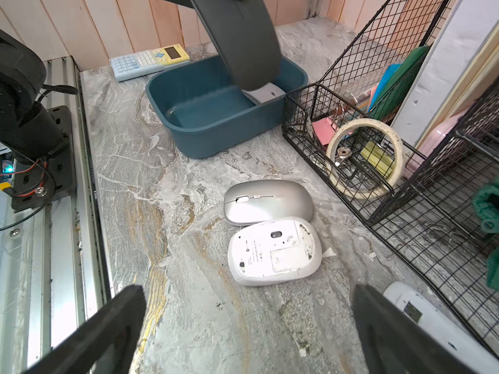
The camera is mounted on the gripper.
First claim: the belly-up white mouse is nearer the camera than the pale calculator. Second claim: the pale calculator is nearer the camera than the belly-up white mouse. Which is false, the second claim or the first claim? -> The second claim.
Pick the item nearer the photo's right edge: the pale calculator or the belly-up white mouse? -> The belly-up white mouse.
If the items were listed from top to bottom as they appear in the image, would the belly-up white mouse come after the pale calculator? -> Yes.
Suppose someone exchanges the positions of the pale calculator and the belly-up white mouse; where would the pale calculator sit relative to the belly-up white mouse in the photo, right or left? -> Right.
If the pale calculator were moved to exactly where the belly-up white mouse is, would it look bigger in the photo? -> Yes.
